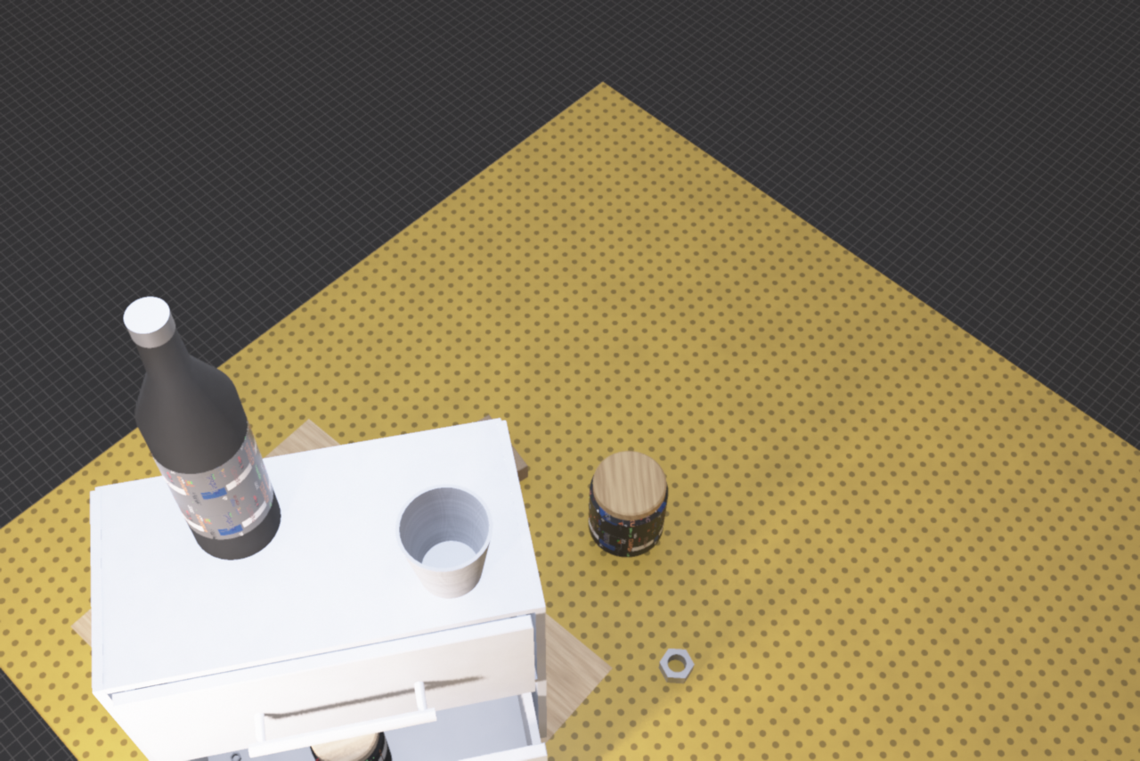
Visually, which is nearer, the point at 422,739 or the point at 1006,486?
the point at 422,739

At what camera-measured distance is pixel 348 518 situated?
1138mm

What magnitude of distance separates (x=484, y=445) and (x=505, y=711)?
353 mm

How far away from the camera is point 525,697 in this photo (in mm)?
1264

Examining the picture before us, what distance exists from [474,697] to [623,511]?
0.292 meters

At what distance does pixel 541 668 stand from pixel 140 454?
2.039 feet

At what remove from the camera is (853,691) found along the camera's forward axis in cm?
140.9

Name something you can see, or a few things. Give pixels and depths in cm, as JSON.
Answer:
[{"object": "nut", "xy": [679, 657], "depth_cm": 141.8}]

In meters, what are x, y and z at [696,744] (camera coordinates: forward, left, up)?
(1.376, -0.133, -0.381)

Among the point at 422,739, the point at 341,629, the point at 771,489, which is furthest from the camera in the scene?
the point at 771,489

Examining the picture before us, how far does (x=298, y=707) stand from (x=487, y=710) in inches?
11.52

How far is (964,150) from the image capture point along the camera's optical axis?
9.726ft

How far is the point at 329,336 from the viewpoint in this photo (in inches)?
65.19

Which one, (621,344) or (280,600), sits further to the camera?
(621,344)

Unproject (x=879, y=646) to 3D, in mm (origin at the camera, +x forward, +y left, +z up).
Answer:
(1438, -338, -291)

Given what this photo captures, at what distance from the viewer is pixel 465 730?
1.370 m

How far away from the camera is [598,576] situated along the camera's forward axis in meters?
1.480

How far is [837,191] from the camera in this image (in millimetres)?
2894
